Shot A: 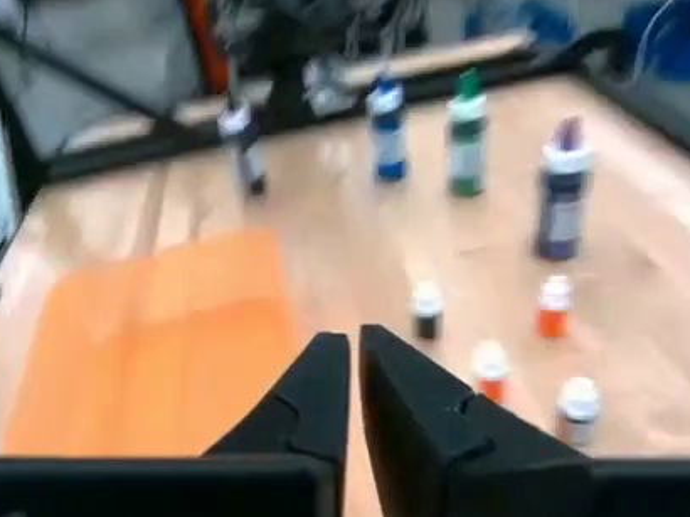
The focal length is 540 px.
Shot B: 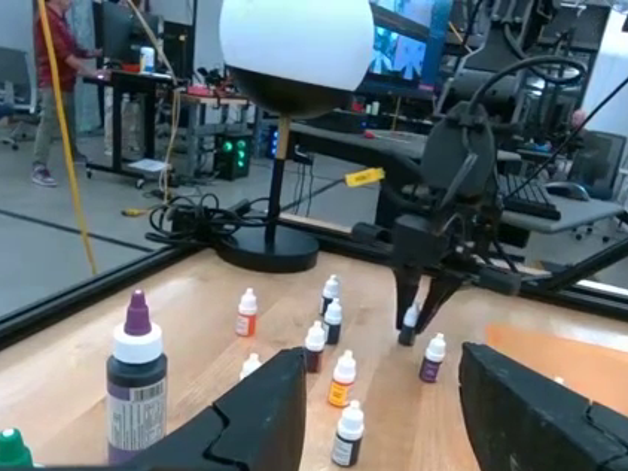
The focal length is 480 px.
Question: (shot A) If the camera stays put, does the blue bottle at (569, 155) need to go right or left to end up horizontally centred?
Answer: Left

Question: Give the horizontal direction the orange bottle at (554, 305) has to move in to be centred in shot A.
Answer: Left

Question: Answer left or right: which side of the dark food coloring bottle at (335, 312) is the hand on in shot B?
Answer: Right

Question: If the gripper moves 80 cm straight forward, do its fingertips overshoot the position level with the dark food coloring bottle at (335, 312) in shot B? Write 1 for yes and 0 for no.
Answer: 1

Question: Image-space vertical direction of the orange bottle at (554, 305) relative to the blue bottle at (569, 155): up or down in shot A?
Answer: Down

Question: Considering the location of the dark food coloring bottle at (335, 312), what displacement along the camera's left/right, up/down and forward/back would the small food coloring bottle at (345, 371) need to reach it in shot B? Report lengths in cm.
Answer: Left: 0.8 cm, then up: 4.1 cm, then forward: 9.8 cm

